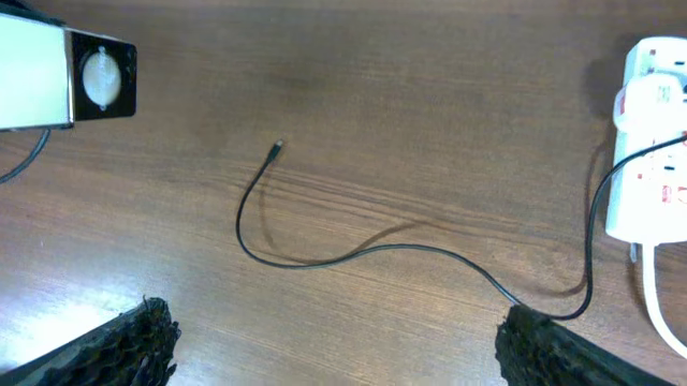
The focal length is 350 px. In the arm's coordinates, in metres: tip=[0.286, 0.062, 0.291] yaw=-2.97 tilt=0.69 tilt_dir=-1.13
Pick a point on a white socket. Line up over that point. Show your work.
White socket: at (655, 139)
Going straight down, the gripper lands at: (400, 285)
Offset right in the picture ≈ 0.249 m
Offset up in the picture ≈ 0.138 m
Picture right, in the arm's axes = (cos(yaw), sin(yaw)) = (cos(-2.97), sin(-2.97)) = (-0.985, -0.171)
Picture up, in the arm's axes = (-sin(yaw), cos(yaw)) = (0.171, -0.985)
Move = offset right * picture right + offset up * picture up = 0.249 * (-0.985, -0.171) + 0.138 * (0.171, -0.985) = (-0.222, -0.179) m
Goal = tip + move = (0.286, 0.062) + (-0.222, -0.179) = (0.064, -0.117) m
Length of the move = sqrt((-0.222)^2 + (-0.179)^2) = 0.285 m
Lined up already (within 0.02 m)? 0.285 >= 0.02, so no
